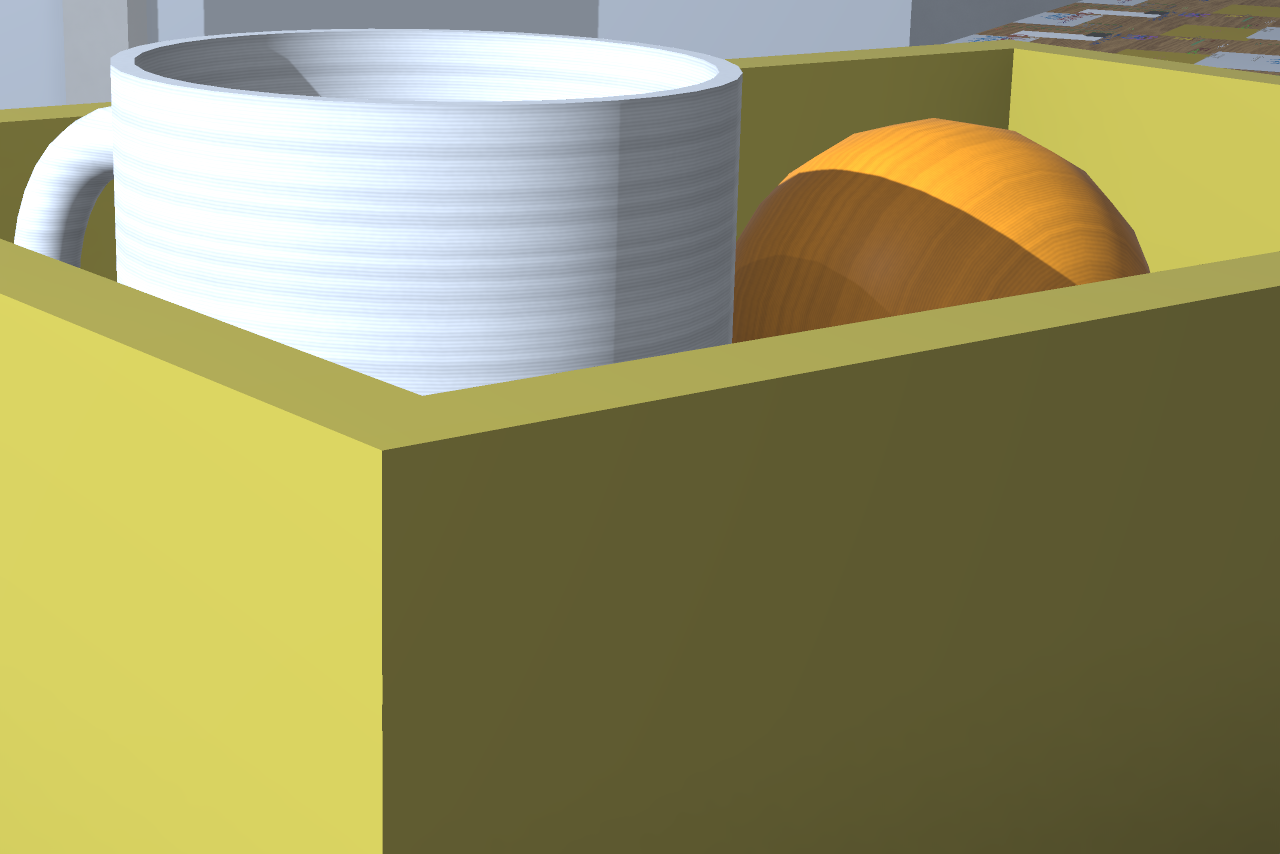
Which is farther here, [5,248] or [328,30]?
[328,30]

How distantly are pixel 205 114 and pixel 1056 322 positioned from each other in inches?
4.00

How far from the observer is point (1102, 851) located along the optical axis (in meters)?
0.277

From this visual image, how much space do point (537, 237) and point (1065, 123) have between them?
254 millimetres

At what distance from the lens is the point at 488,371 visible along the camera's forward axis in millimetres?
280

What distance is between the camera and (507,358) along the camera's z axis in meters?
0.280

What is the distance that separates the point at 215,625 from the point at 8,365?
0.046 m

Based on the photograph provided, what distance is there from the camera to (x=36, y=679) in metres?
0.259

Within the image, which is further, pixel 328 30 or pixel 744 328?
pixel 744 328

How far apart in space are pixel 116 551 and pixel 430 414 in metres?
0.047

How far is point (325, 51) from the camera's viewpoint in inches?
13.46

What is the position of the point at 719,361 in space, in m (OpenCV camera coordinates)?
(0.008, -0.006, 0.231)

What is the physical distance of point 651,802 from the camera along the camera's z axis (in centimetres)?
22.8

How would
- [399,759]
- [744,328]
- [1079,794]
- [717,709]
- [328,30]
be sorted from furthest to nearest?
[744,328]
[328,30]
[1079,794]
[717,709]
[399,759]

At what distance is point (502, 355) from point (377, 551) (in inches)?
3.20

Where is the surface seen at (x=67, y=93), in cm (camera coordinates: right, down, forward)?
(-87.5, -50.9, 363.2)

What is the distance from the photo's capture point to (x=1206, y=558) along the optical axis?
277mm

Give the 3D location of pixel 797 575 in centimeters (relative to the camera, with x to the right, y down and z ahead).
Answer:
(1.5, 1.5, 23.4)

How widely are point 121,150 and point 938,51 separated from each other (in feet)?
0.817

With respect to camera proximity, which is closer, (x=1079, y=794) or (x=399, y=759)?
(x=399, y=759)

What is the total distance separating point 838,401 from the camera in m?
0.232

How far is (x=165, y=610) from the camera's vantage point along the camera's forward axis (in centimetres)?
23.3

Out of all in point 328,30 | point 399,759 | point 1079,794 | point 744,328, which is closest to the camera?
point 399,759
